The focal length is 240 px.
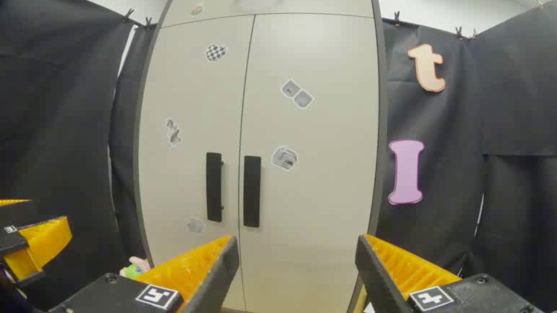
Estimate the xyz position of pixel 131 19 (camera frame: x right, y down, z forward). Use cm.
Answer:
(-82.7, -82.6, 84.7)

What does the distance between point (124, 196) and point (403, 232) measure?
1.352 m

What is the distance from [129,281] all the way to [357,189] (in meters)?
0.391

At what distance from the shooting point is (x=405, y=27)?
2.927 feet

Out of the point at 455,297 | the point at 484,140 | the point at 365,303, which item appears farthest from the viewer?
the point at 484,140

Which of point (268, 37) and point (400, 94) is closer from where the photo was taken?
point (268, 37)

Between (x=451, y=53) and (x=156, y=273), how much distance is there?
1.388 meters

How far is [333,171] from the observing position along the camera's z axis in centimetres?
40.5

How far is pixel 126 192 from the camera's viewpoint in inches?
37.10

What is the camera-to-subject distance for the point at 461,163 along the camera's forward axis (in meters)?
0.843

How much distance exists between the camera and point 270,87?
413 millimetres

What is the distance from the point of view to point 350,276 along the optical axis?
1.378 feet

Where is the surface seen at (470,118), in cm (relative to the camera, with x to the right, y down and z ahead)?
(93.0, -20.8, 82.4)

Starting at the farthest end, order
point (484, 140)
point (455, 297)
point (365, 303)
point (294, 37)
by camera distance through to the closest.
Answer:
1. point (484, 140)
2. point (365, 303)
3. point (294, 37)
4. point (455, 297)

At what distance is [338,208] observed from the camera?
0.409 meters

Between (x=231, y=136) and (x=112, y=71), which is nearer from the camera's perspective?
(x=231, y=136)

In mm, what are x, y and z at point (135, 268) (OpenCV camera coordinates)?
(-531, 464, 630)

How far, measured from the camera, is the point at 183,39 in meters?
0.433

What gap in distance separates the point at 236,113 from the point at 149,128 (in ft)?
0.682

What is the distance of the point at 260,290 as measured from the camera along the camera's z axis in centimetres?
45.4

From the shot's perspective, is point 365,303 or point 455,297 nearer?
point 455,297

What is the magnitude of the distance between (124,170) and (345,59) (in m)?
1.068

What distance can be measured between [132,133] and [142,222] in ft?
2.119
